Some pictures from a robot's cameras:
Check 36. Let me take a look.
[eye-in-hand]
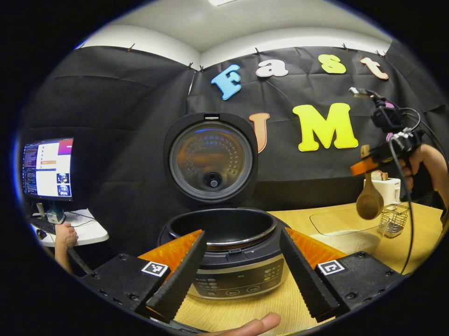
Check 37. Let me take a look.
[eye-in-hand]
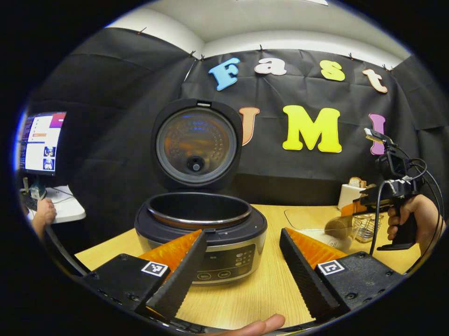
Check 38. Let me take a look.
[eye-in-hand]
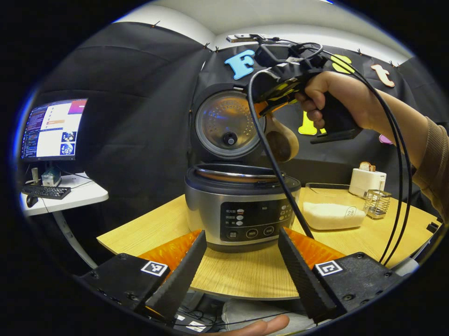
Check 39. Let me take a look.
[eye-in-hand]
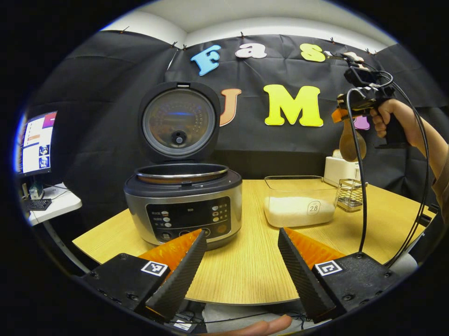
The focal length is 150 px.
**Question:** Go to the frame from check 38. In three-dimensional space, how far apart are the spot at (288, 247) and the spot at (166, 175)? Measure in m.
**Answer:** It's about 0.845 metres.

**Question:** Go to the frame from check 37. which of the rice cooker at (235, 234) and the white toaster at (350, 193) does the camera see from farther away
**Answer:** It would be the white toaster.

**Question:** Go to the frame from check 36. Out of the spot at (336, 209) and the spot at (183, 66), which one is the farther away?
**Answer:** The spot at (183, 66) is further.

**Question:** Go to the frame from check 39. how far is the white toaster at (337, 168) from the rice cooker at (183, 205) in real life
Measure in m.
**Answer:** Around 0.643 metres.

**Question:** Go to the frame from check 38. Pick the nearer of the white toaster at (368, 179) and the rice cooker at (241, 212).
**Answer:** The rice cooker, by the look of it.

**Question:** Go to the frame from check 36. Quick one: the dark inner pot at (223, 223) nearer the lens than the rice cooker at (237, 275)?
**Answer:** no

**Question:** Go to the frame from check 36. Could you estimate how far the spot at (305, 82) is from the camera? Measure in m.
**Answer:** I'd say 0.595 metres.

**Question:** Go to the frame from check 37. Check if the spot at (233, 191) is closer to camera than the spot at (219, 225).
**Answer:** no

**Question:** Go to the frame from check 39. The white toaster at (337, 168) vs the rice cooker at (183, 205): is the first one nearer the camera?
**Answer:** no

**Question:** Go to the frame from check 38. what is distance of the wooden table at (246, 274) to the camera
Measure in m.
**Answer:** The depth is 0.158 metres.

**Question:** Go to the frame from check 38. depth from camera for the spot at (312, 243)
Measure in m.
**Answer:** Estimated at 0.092 metres.

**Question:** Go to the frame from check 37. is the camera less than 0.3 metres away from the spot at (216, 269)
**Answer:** yes

